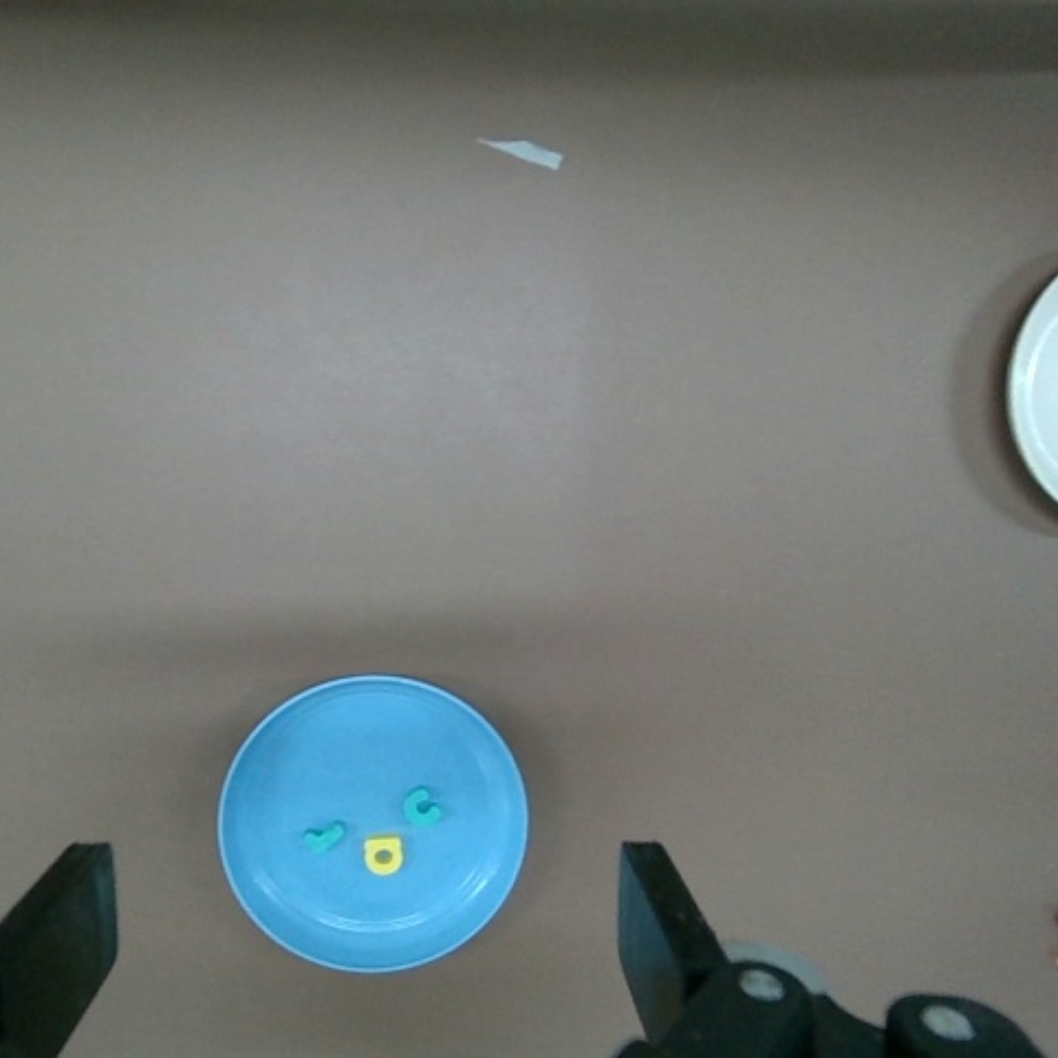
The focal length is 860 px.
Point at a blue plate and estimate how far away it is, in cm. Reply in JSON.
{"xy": [375, 814], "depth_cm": 56.6}
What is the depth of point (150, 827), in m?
0.564
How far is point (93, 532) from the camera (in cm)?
54.8
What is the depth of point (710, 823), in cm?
58.0
